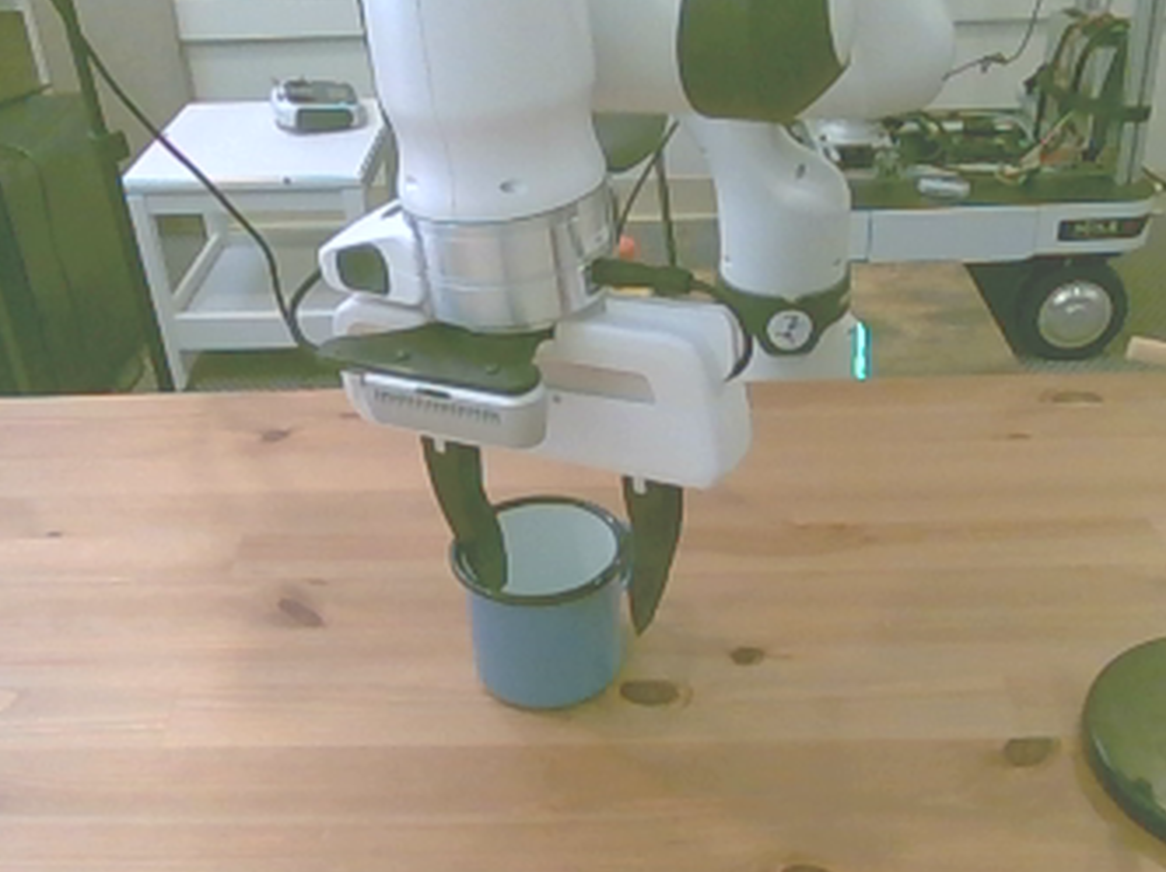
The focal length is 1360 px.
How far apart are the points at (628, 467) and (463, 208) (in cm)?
13.7
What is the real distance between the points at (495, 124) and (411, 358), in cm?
14.6
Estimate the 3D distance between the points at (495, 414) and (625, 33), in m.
0.175
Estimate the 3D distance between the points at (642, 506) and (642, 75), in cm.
18.8
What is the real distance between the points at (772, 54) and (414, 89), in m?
0.142
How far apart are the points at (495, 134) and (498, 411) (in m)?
0.142
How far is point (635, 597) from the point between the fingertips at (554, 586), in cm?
5.0
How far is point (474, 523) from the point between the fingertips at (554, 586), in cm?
5.2
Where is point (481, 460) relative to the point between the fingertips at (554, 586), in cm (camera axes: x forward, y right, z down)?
-1.2, -3.6, -6.4
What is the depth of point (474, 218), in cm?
53.3
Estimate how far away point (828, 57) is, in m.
0.549
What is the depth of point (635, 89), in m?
0.573
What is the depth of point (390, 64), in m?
0.513
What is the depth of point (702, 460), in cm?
57.2
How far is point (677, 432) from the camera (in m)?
0.570
